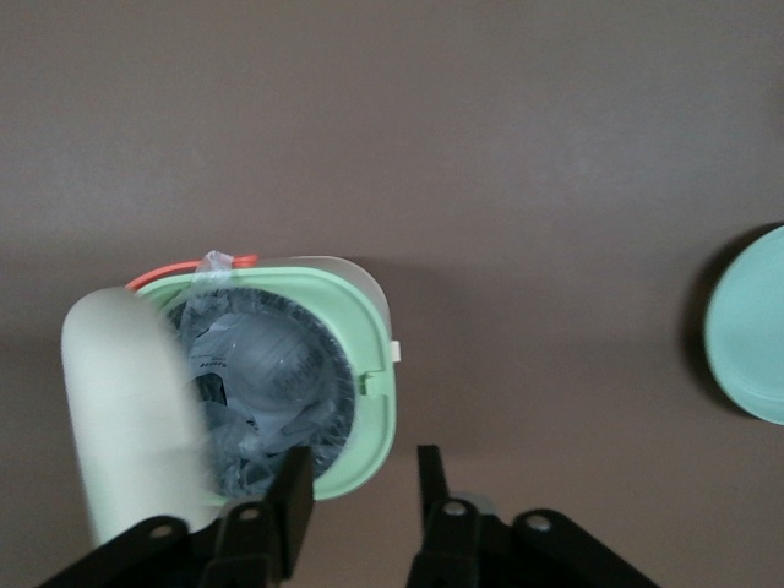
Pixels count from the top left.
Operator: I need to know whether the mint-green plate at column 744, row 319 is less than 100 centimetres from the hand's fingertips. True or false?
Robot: true
